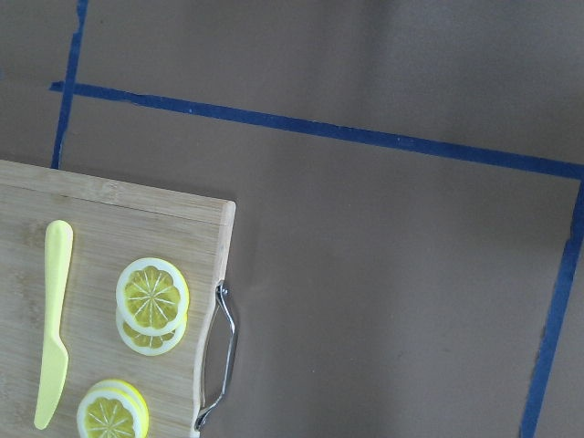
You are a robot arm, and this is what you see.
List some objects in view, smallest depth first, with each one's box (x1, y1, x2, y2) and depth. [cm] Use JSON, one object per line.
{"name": "lemon slice", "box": [116, 257, 189, 336], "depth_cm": 31.7}
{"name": "lemon slice", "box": [116, 310, 187, 356], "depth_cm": 32.3}
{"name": "lemon slice", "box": [77, 388, 146, 438], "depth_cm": 32.7}
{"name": "lemon slice", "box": [89, 379, 149, 435], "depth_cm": 32.8}
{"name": "wooden tray", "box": [0, 161, 235, 438], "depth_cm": 33.0}
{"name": "yellow plastic knife", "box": [34, 220, 73, 430], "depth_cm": 33.2}

